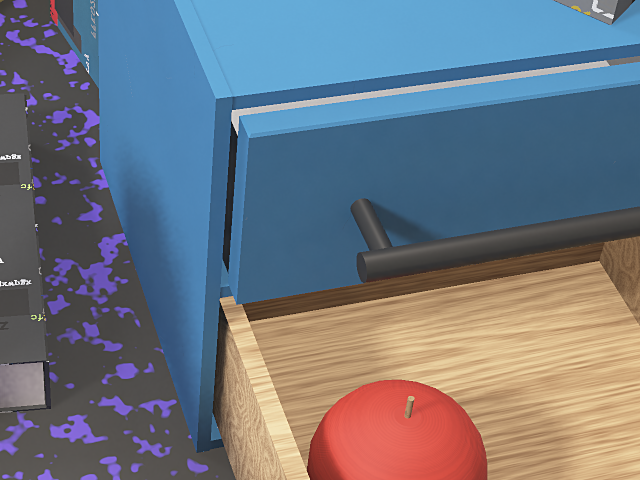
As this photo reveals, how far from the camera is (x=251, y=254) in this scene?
55.8 cm

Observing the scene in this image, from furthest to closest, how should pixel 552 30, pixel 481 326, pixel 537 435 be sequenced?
pixel 481 326 → pixel 537 435 → pixel 552 30

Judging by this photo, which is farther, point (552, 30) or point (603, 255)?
point (603, 255)

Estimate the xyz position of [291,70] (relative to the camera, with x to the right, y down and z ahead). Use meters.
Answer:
(-0.010, -0.059, 0.533)

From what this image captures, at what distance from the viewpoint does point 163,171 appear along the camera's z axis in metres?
0.624

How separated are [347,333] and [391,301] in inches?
1.18

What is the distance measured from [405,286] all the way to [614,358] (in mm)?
100

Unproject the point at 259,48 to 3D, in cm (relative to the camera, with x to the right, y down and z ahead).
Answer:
(-2.1, -6.7, 54.1)

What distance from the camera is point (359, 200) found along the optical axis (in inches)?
21.88

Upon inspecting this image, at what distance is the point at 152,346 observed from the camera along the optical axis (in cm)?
69.0

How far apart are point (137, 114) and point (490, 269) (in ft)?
0.600

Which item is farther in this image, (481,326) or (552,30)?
(481,326)

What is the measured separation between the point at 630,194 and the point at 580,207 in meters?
0.021

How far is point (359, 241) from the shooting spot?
572 millimetres

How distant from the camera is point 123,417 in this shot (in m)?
0.659

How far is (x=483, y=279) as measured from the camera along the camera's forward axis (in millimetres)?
725

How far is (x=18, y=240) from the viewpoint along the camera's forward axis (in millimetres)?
686

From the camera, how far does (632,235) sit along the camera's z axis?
1.846 ft

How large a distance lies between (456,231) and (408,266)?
0.055 meters

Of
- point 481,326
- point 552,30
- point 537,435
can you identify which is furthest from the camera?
point 481,326

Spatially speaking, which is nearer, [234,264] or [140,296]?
[234,264]

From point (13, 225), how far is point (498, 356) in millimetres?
226

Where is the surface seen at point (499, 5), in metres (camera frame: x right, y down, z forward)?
(0.067, -0.087, 0.573)
